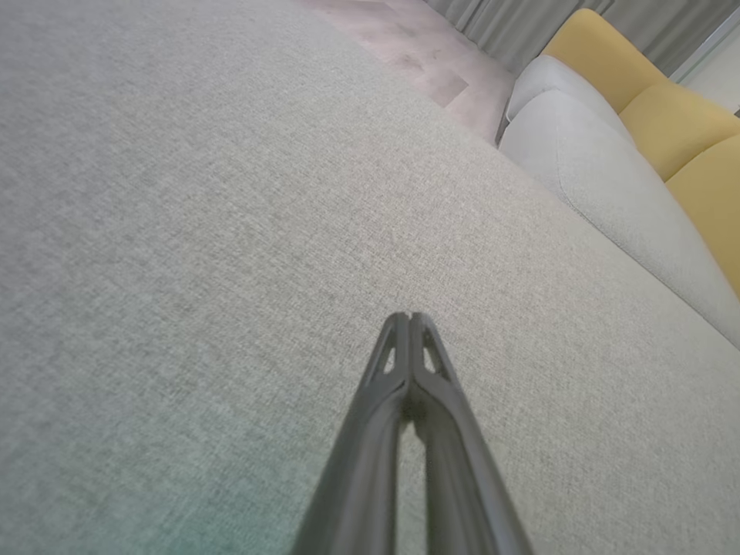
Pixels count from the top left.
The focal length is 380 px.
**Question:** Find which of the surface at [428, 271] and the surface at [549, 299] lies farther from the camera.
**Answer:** surface at [549, 299]

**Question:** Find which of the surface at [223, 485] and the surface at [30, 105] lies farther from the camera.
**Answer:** surface at [30, 105]

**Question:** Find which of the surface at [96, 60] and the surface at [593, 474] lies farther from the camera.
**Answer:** surface at [96, 60]

